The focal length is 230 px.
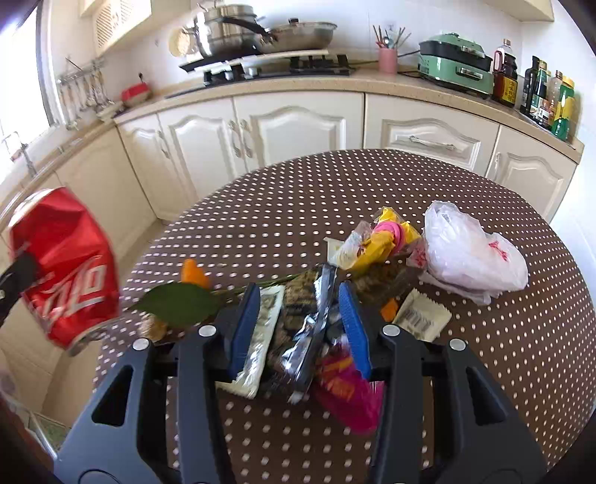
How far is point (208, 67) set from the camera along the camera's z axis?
728 mm

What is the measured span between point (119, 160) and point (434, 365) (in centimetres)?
143.1

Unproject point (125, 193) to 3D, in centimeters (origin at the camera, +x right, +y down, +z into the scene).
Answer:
(-99.7, -20.5, 103.1)

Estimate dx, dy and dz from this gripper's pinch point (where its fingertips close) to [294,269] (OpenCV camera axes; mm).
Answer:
(-5, -4, 56)

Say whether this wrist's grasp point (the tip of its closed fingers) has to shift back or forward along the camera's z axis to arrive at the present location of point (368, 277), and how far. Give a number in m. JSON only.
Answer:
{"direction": "forward", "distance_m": 0.019}

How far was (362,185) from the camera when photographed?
267 millimetres

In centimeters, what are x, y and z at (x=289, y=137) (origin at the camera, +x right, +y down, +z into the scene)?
(-3.1, -28.5, 67.8)

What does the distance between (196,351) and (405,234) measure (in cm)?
15.4

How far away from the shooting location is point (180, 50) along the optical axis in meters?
0.965

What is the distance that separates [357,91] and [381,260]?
530 mm

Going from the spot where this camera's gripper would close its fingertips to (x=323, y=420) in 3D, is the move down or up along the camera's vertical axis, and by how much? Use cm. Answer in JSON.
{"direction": "down", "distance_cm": 7.6}

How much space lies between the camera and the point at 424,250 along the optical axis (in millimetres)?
155

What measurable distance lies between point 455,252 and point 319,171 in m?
0.206

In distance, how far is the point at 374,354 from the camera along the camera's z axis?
0.217 feet

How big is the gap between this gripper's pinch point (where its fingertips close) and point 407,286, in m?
0.080

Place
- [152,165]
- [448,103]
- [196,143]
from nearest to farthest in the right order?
[448,103] → [196,143] → [152,165]

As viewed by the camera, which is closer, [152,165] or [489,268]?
[489,268]

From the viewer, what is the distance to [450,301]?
148 millimetres

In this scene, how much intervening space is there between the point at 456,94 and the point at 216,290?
705 millimetres

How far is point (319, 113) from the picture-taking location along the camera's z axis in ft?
1.940

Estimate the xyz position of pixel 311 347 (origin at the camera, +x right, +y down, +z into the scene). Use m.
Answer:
(0.006, 0.064, 0.113)

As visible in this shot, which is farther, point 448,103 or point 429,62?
point 429,62

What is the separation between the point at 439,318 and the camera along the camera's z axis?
0.129 m

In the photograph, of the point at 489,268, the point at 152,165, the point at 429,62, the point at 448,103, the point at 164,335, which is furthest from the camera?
the point at 152,165

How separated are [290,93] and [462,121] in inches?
19.22

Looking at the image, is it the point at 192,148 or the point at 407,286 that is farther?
the point at 192,148

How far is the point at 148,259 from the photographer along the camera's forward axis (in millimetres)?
207
